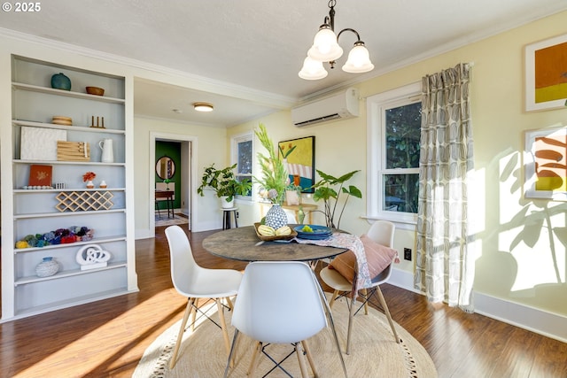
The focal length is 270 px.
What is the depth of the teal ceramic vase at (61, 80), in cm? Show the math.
Endpoints: (50, 81), (71, 81)
True size ~ 19.7 cm
Size in the image = 71 - 50 = 21 px
Depth = focal length * true size / size in the image = 270 * 19.7 / 21 = 253.3 cm
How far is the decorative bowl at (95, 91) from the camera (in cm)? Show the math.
Endpoints: (85, 89), (104, 92)
True size ~ 19.7 cm
Size in the image = sqrt((104 - 85)**2 + (92 - 89)**2) = 19 px
Depth = focal length * true size / size in the image = 270 * 19.7 / 19 = 279.9 cm
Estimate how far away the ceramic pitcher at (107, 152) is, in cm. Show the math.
Endpoints: (105, 138), (107, 162)
True size ~ 25.1 cm
Size in the image = sqrt((107 - 105)**2 + (162 - 138)**2) = 24 px
Depth = focal length * true size / size in the image = 270 * 25.1 / 24 = 282.4 cm
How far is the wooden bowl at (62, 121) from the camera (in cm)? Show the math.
Endpoints: (51, 119), (72, 121)
True size ~ 20.0 cm
Size in the image = sqrt((72 - 51)**2 + (121 - 119)**2) = 21 px
Depth = focal length * true size / size in the image = 270 * 20.0 / 21 = 257.1 cm
